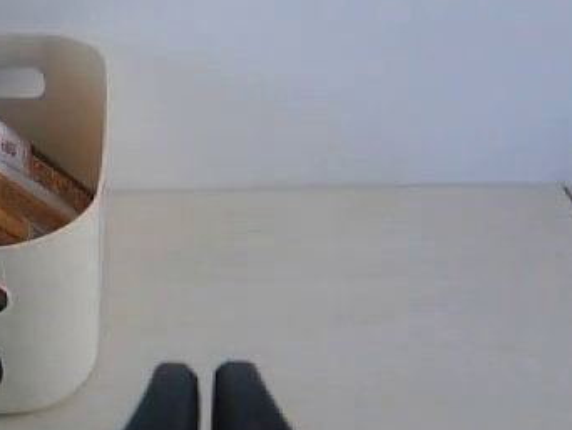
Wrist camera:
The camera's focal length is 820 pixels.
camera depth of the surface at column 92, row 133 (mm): 581
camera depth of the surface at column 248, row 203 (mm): 690
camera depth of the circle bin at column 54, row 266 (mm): 428
